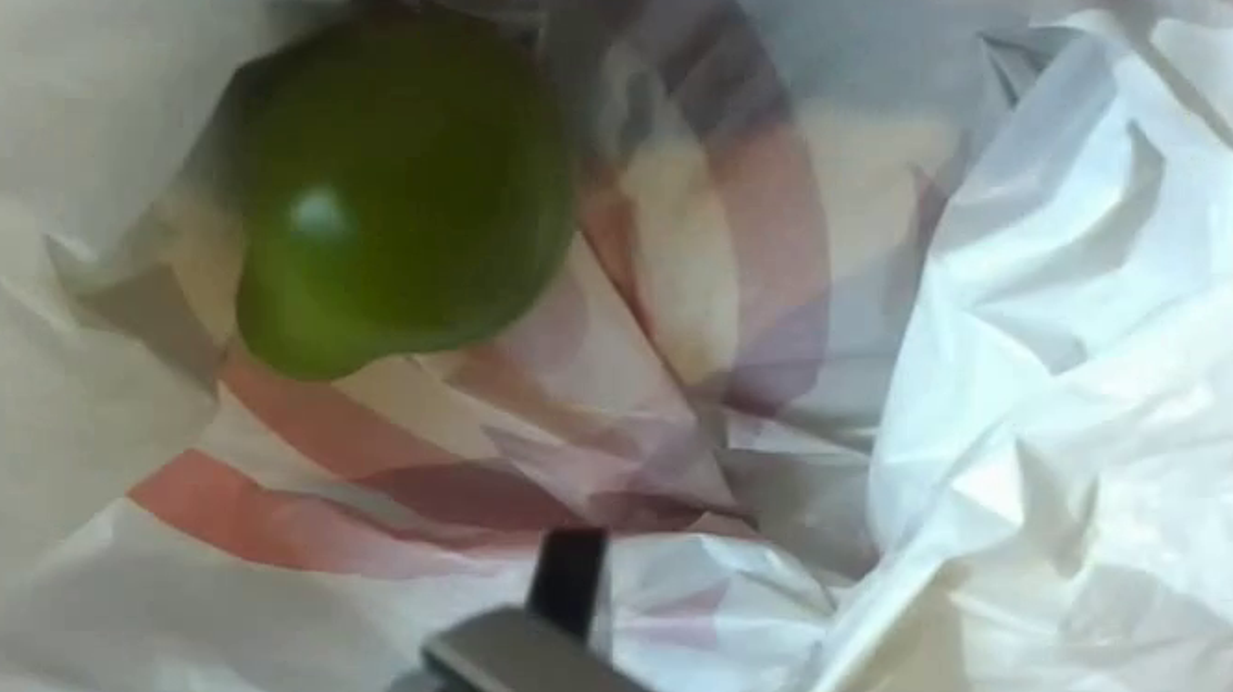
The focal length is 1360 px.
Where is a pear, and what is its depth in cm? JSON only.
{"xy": [402, 185], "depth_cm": 24.9}
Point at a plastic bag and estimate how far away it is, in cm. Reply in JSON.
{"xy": [1106, 341], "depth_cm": 26.9}
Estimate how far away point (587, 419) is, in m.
0.333
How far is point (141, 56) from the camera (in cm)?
20.2
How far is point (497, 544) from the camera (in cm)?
35.7
